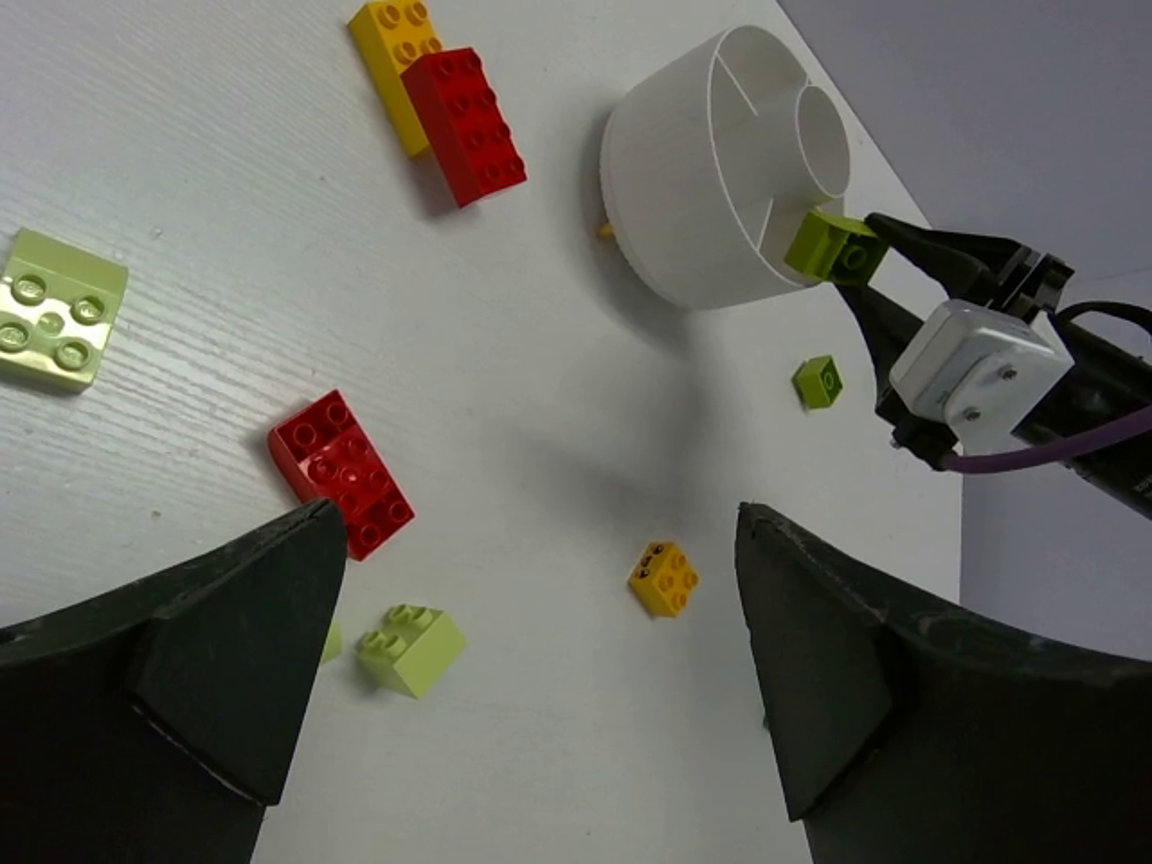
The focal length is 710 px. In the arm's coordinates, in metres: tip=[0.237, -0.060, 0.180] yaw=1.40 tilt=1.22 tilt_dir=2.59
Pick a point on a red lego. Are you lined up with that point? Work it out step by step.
Red lego: pixel (321, 450)
Going straight down, the gripper lands at: (234, 536)
Error right in the picture ≈ 0.024 m
Error up in the picture ≈ 0.034 m
Picture right, in the arm's axes = (cos(yaw), sin(yaw)) = (cos(1.40), sin(1.40)) = (0.170, 0.985)
Picture up, in the arm's axes = (-sin(yaw), cos(yaw)) = (-0.985, 0.170)
Move = error right × picture right + error up × picture up = 0.024 × (0.170, 0.985) + 0.034 × (-0.985, 0.170) = (-0.029, 0.029) m
Target = tip + move = (0.237, -0.060) + (-0.029, 0.029) = (0.208, -0.031) m
Distance to move = √((-0.029)² + 0.029²) = 0.041 m
Lined up (within 0.02 m)? 0.041 ≥ 0.02, so no
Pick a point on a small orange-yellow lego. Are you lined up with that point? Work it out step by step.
Small orange-yellow lego: pixel (661, 580)
Going straight down, the gripper lands at: (234, 536)
Error right in the picture ≈ 0.234 m
Error up in the picture ≈ -0.020 m
Picture right, in the arm's axes = (cos(yaw), sin(yaw)) = (cos(1.40), sin(1.40)) = (0.170, 0.985)
Picture up, in the arm's axes = (-sin(yaw), cos(yaw)) = (-0.985, 0.170)
Move = error right × picture right + error up × picture up = 0.234 × (0.170, 0.985) + (-0.020) × (-0.985, 0.170) = (0.059, 0.227) m
Target = tip + move = (0.237, -0.060) + (0.059, 0.227) = (0.296, 0.167) m
Distance to move = √(0.059² + 0.227²) = 0.235 m
Lined up (within 0.02 m)? 0.235 ≥ 0.02, so no
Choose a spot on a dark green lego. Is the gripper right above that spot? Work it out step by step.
Dark green lego: pixel (837, 251)
Going straight down, the gripper lands at: (234, 536)
Error right in the picture ≈ 0.257 m
Error up in the picture ≈ 0.157 m
Picture right, in the arm's axes = (cos(yaw), sin(yaw)) = (cos(1.40), sin(1.40)) = (0.170, 0.985)
Picture up, in the arm's axes = (-sin(yaw), cos(yaw)) = (-0.985, 0.170)
Move = error right × picture right + error up × picture up = 0.257 × (0.170, 0.985) + 0.157 × (-0.985, 0.170) = (-0.111, 0.280) m
Target = tip + move = (0.237, -0.060) + (-0.111, 0.280) = (0.126, 0.220) m
Distance to move = √((-0.111)² + 0.280²) = 0.301 m
Lined up (within 0.02 m)? 0.301 ≥ 0.02, so no
